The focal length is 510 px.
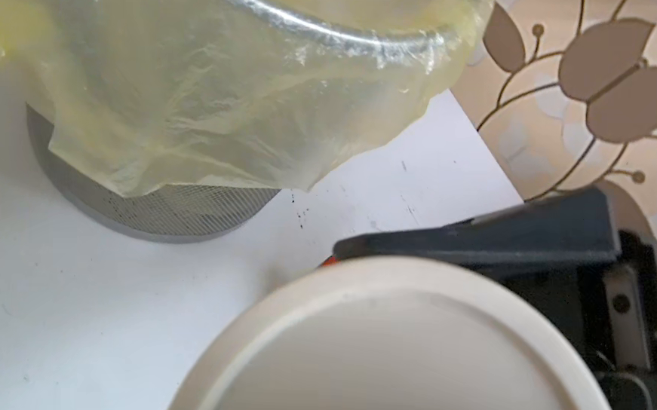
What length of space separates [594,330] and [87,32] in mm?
221

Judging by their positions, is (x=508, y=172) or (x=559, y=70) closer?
(x=559, y=70)

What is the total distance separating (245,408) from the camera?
0.273 ft

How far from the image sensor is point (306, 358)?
0.084 m

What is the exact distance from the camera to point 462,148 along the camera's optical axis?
67.6cm

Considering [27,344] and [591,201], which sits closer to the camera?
[591,201]

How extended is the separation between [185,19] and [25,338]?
263 mm

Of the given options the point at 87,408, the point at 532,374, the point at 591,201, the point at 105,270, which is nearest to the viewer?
the point at 532,374

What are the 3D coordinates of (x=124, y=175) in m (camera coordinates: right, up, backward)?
(-0.098, 0.014, -0.264)

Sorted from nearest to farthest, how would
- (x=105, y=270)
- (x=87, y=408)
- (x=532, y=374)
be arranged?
1. (x=532, y=374)
2. (x=87, y=408)
3. (x=105, y=270)

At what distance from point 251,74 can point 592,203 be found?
145 mm

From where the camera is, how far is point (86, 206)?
404 mm

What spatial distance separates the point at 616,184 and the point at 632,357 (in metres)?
0.593

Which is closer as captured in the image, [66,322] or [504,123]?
[66,322]

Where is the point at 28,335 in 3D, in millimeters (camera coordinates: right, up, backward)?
(-195, -80, -366)

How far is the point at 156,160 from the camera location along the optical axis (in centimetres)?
26.4

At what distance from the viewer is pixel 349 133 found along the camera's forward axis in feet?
0.867

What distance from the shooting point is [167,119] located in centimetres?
24.1

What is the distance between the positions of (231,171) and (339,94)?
7.4 cm

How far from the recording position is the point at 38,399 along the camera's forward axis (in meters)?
0.354

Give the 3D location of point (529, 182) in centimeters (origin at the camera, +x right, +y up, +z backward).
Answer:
(31.4, 3.2, -74.8)

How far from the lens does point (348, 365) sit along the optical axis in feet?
0.274

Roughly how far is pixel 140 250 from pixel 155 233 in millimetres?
19
